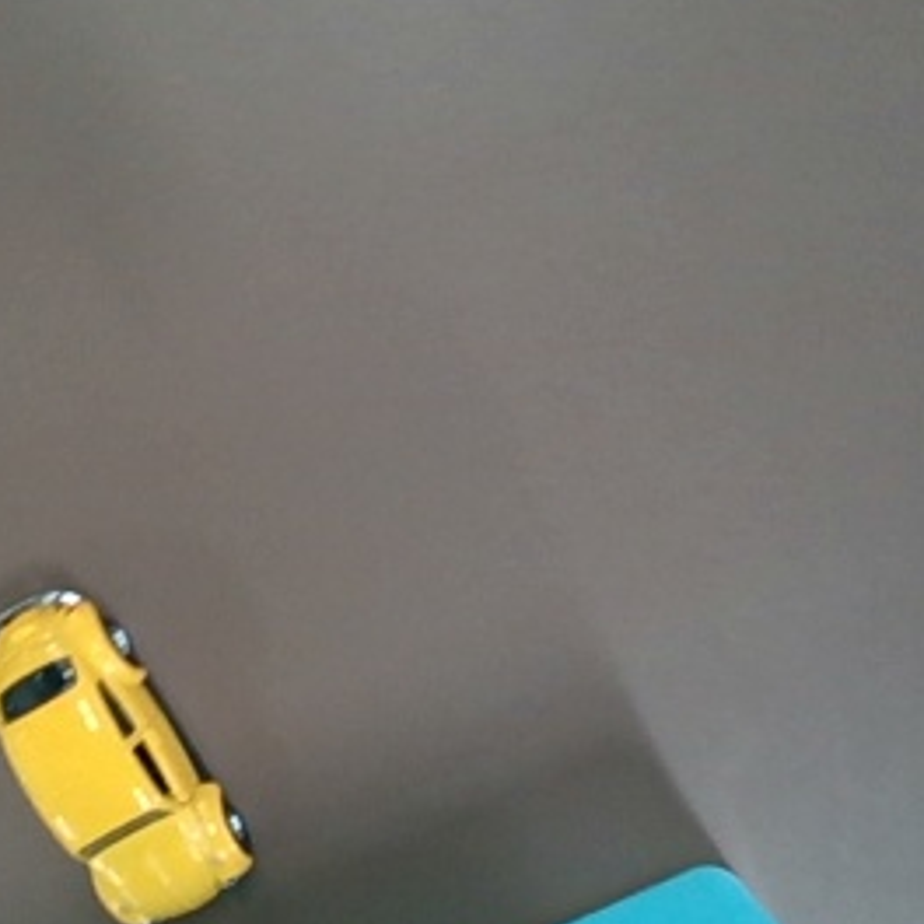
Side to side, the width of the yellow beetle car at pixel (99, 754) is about 0.048 metres.
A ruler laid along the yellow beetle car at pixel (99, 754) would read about 0.107 metres.
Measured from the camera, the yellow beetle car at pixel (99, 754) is 0.393 metres away.
